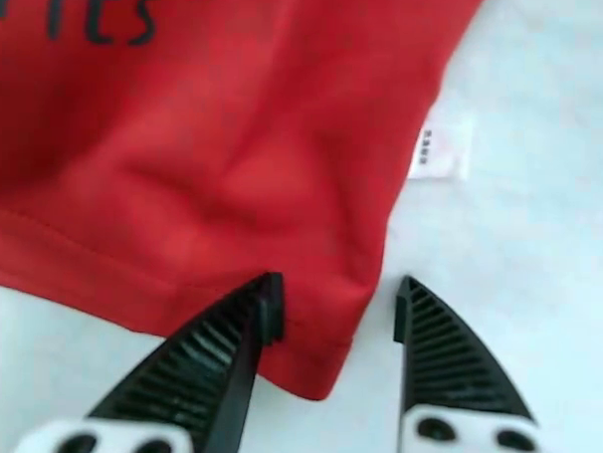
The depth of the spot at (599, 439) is 13 cm.
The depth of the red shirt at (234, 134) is 12 cm.
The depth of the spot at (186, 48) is 11 cm.
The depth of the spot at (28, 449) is 7 cm.
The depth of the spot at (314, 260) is 12 cm.
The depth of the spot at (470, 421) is 8 cm.
